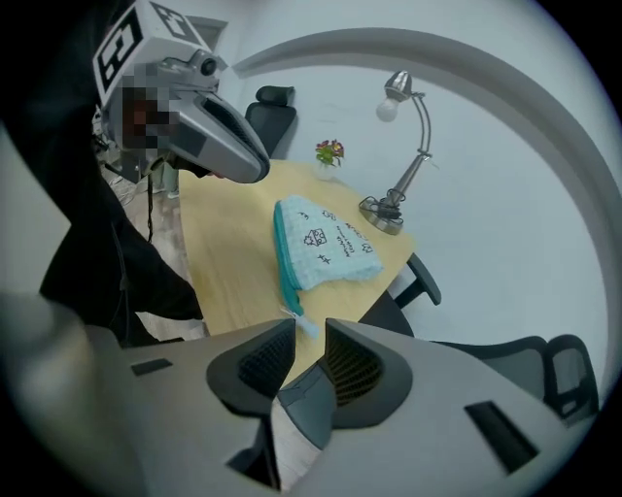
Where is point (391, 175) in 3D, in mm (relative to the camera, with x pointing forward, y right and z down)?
(602, 376, -345)

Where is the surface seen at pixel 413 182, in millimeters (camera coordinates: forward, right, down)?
(547, 456, -291)

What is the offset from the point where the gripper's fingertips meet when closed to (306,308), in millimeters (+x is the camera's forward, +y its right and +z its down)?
(70, 1, 23)

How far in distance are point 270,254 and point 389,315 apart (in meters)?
0.555

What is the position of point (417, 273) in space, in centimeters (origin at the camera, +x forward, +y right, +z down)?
(49.3, 41.0, 9.8)

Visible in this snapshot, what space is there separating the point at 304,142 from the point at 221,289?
1.052 m

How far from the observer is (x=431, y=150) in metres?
0.441

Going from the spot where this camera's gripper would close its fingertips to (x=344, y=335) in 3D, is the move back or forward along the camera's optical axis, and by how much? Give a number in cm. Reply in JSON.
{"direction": "back", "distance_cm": 2.4}

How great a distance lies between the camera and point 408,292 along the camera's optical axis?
558mm

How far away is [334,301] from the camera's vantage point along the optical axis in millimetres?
198

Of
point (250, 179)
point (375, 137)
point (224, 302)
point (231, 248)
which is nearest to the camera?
point (250, 179)

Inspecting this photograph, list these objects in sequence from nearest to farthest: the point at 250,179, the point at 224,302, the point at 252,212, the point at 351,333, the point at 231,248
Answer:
1. the point at 351,333
2. the point at 250,179
3. the point at 224,302
4. the point at 231,248
5. the point at 252,212

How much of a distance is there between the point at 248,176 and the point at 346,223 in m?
0.168

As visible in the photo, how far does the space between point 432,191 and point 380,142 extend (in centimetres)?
33.5

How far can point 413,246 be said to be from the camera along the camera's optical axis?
42.7cm

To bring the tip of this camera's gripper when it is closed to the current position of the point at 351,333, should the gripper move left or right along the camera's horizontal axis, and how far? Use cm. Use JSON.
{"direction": "right", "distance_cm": 3.2}

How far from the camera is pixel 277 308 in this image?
0.545ft

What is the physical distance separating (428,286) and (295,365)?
575 millimetres

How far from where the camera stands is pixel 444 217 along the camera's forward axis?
0.498 meters

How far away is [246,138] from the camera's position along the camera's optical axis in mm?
104

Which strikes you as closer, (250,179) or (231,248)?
(250,179)

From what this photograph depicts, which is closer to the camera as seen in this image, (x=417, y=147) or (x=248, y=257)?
(x=248, y=257)

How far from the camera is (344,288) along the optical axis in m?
0.220

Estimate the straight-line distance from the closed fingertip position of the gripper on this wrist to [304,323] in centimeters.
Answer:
6.4

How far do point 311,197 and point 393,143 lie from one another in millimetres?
523

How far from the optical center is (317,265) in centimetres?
18.1

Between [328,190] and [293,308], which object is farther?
[328,190]
